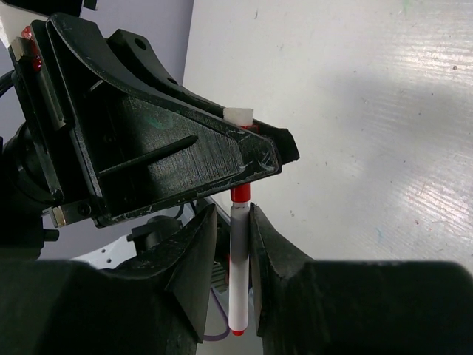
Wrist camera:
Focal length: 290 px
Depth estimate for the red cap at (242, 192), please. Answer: Roughly 127 millimetres
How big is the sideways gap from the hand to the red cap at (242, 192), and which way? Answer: Right 5 millimetres
